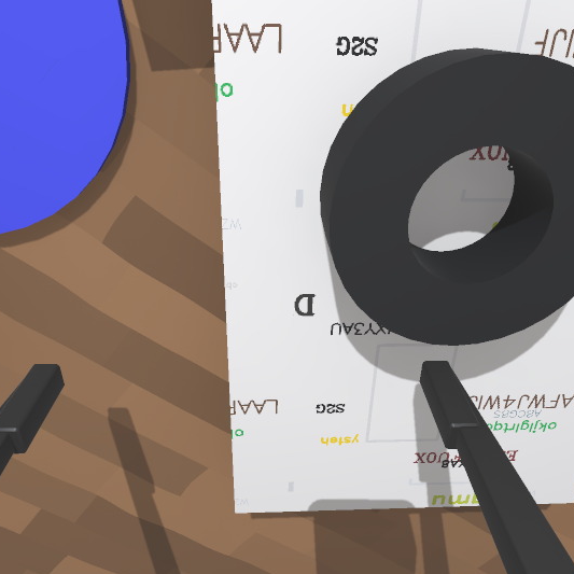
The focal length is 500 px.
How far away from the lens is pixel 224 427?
18.5 centimetres

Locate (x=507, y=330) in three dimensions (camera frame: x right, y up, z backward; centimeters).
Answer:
(5.5, -1.1, -12.5)

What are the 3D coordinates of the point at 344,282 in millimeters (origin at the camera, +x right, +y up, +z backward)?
(13, 1, -116)

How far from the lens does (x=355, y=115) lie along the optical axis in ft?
0.367

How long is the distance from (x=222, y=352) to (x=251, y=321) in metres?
0.032

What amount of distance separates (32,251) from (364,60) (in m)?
0.108

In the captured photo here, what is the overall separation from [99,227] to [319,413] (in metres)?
0.088

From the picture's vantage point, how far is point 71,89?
0.412 feet

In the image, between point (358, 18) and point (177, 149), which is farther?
point (177, 149)

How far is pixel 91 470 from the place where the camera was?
0.192 metres

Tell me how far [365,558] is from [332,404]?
0.361 ft

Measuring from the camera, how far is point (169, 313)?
162mm

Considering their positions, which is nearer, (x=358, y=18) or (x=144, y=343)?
(x=358, y=18)

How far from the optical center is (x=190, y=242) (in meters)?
0.151

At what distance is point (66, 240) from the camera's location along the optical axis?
14.8 cm

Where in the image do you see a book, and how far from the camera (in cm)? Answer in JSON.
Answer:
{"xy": [287, 296], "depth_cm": 13.9}

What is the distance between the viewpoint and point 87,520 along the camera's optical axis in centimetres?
20.5

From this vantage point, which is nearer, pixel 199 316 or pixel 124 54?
pixel 124 54
